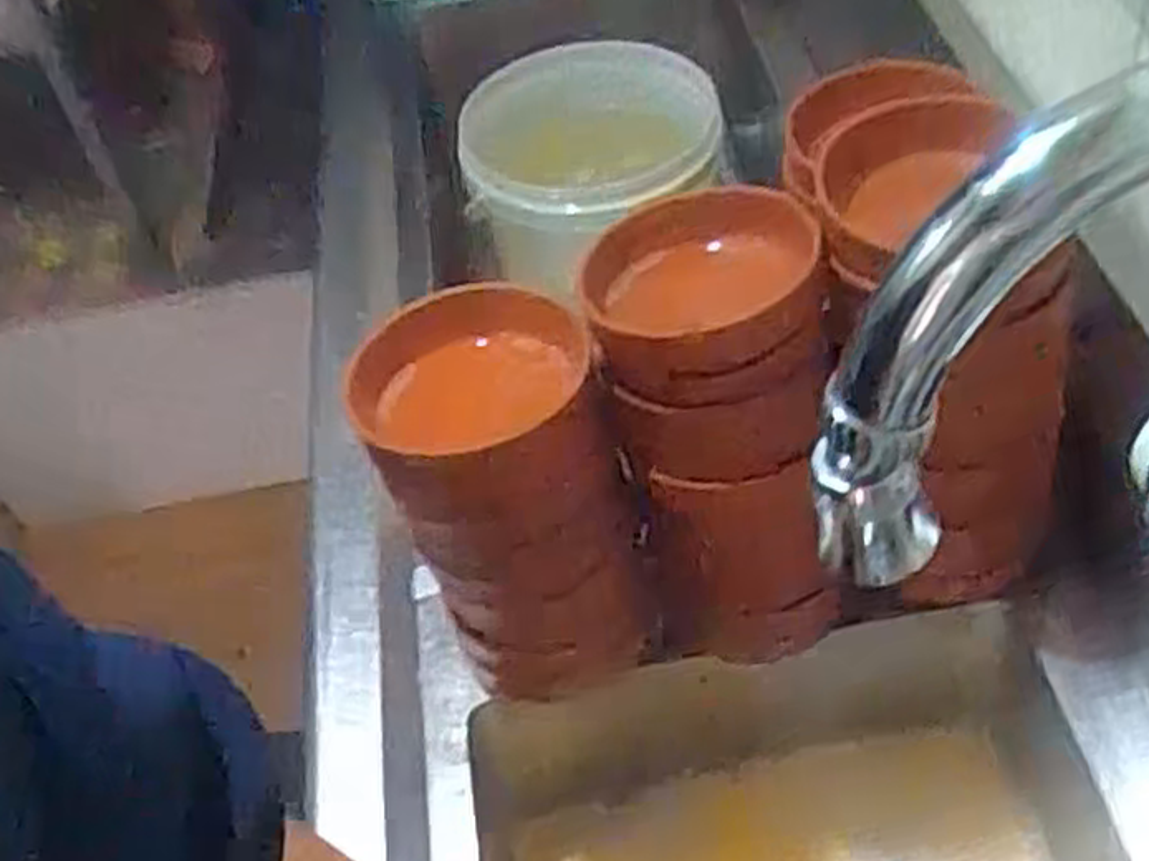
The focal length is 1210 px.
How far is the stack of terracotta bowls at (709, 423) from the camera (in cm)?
61.8
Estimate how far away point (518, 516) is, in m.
0.570
